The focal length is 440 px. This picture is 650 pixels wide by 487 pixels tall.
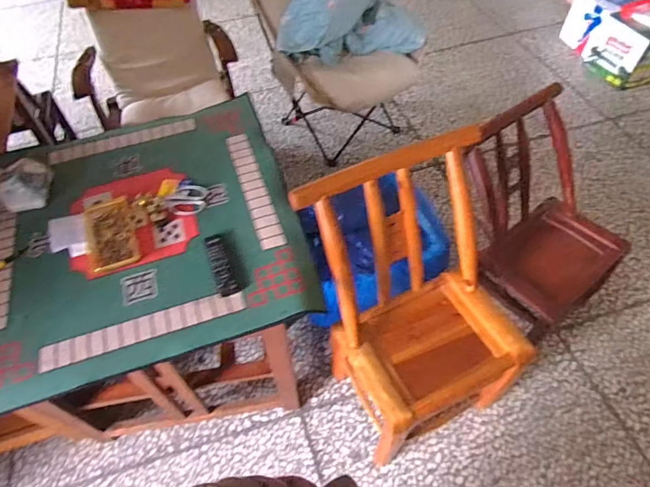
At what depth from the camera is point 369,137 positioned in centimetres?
213.0

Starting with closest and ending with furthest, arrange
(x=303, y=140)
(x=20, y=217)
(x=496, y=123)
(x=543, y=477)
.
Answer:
1. (x=20, y=217)
2. (x=496, y=123)
3. (x=543, y=477)
4. (x=303, y=140)

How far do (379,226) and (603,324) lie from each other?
104.3cm

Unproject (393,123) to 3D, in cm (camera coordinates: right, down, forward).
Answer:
(33.5, -59.8, 217.5)

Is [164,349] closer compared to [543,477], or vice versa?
[164,349]

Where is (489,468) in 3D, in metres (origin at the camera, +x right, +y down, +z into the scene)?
(0.480, 0.659, 1.338)

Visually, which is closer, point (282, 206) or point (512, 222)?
point (282, 206)

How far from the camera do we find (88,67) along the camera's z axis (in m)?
1.53

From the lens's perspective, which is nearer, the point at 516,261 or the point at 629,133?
the point at 516,261

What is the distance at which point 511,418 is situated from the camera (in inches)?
55.82

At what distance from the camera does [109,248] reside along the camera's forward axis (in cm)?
98.6

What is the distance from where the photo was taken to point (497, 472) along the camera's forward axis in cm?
133.0

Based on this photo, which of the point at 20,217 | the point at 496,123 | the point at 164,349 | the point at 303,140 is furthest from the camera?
the point at 303,140

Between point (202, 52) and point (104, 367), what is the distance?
131.9cm

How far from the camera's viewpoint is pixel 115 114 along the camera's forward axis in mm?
1717

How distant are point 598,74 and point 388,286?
1.99 m

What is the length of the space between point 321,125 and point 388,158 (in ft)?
4.24

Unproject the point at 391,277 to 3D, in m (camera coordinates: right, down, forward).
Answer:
(0.173, 0.089, 1.174)

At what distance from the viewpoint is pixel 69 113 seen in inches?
82.87

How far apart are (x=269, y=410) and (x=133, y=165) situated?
872mm

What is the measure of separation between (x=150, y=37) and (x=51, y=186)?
0.83 meters

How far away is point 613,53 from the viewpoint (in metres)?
2.25

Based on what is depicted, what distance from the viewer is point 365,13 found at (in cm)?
176.4
